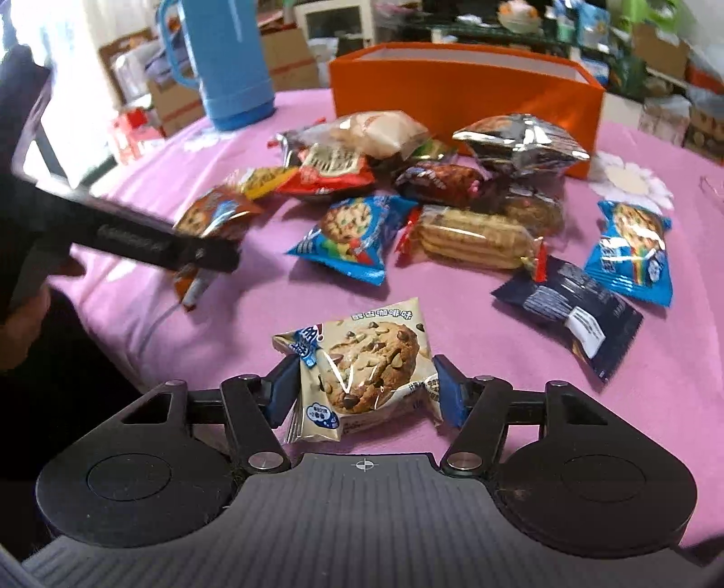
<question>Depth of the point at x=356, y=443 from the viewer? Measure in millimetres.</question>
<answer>Around 147 millimetres</answer>
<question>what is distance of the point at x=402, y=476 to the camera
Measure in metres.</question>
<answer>Around 0.055 metres</answer>
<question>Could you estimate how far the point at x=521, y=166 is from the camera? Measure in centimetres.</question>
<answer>Around 21.9 centimetres</answer>
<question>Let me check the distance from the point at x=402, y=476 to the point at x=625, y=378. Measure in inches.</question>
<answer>Around 6.7 inches</answer>
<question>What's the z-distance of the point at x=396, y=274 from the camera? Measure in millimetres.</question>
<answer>Around 221 millimetres</answer>
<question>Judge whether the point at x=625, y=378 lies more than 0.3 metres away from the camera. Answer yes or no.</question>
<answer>No</answer>
